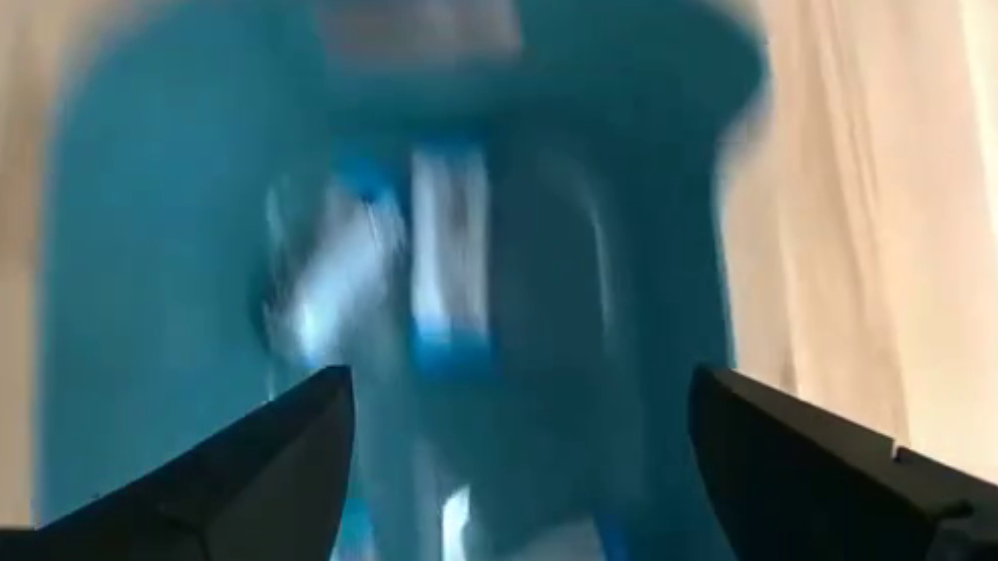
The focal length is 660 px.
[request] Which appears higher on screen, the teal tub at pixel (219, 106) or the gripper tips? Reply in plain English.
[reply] In the shot, the teal tub at pixel (219, 106) appears higher than the gripper tips.
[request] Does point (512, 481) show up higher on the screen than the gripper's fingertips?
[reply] No.
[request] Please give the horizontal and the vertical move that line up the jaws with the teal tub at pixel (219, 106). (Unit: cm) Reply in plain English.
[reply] 9.1 centimetres to the left and 3.4 centimetres up in the tool frame.
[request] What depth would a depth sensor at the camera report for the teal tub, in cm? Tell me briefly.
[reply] It's roughly 21.0 centimetres from the lens.
